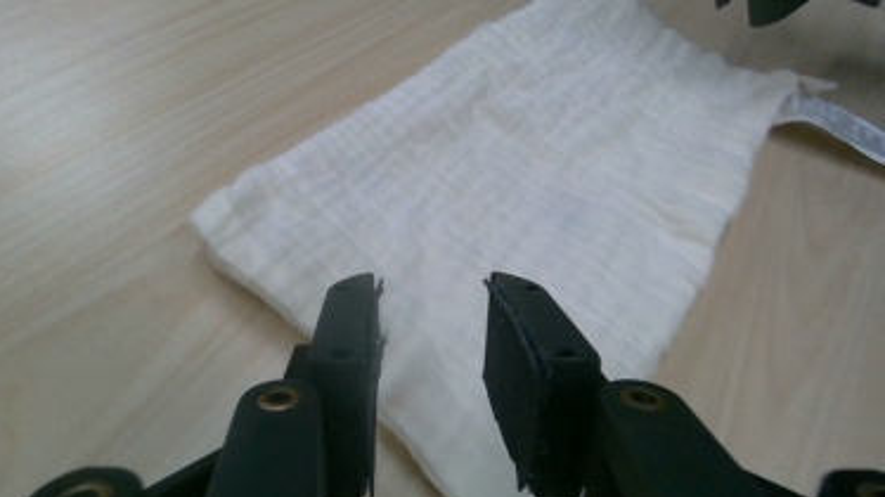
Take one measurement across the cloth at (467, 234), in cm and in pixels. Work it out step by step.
True size ≈ 15.8 cm
Endpoints: (286, 152), (676, 330)
Size in pixels = √((676 - 286)² + (330 - 152)²) = 429 px
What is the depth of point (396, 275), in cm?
17.5
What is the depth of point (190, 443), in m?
0.138
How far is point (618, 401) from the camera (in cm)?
6.7
